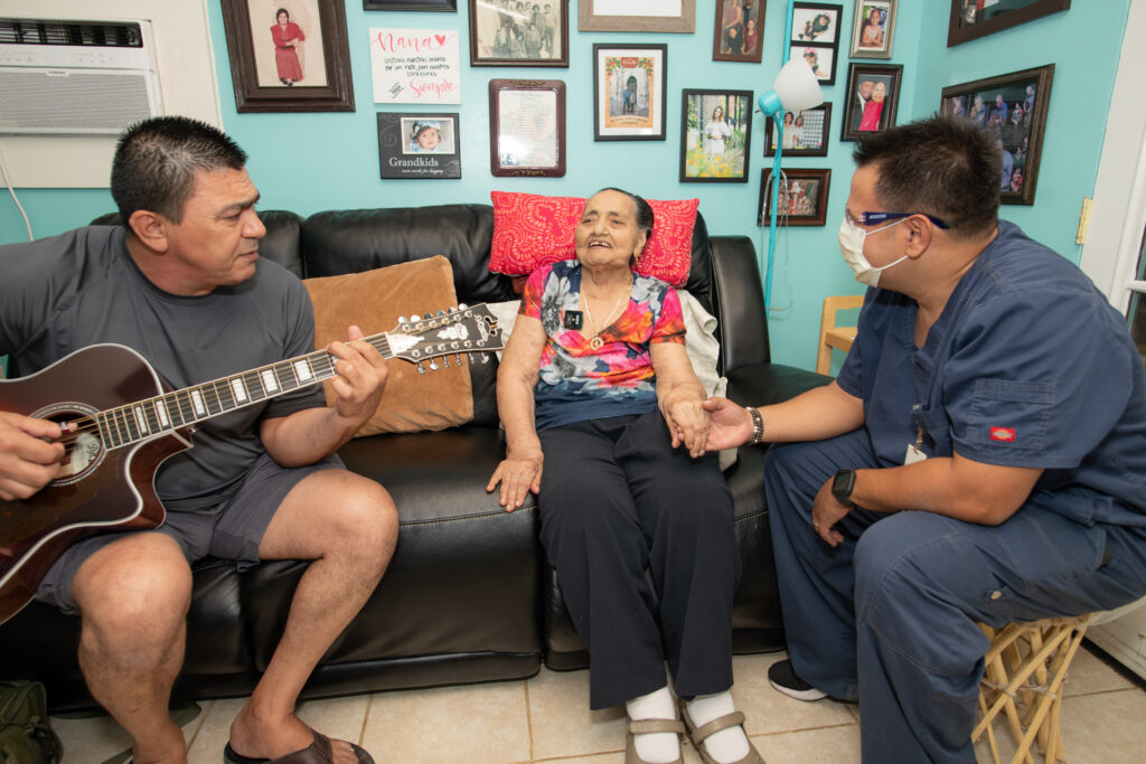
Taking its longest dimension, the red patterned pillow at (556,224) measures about 1.6 ft.
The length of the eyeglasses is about 0.5 ft.
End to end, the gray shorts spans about 2.0 ft.
